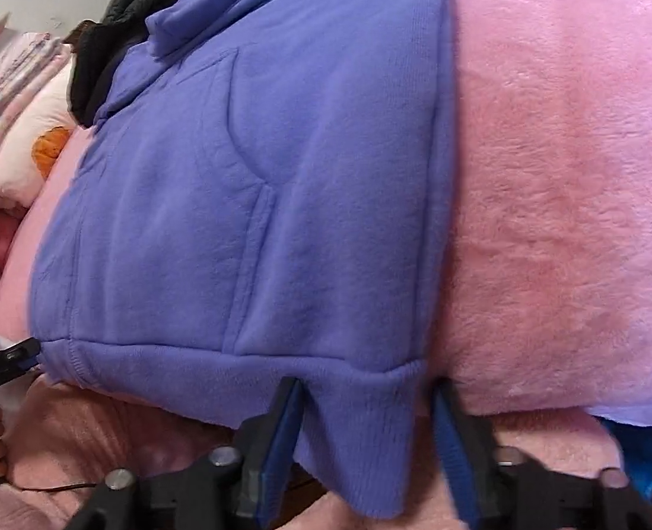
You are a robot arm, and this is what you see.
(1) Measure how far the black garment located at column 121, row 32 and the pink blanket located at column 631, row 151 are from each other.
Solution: 73.0 cm
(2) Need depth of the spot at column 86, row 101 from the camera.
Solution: 56.0 cm
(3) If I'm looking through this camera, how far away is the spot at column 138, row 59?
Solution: 44.8 cm
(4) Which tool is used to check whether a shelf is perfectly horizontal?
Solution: A spirit level
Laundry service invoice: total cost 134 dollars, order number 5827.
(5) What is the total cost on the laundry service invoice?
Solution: 134 dollars
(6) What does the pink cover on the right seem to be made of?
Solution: It seems to be made of a soft, fuzzy plush fabric.
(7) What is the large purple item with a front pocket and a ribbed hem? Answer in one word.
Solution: Hoodie
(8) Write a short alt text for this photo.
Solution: A purple garment lies on a fuzzy pink cover, with black gripper jaws at the bottom of the view.
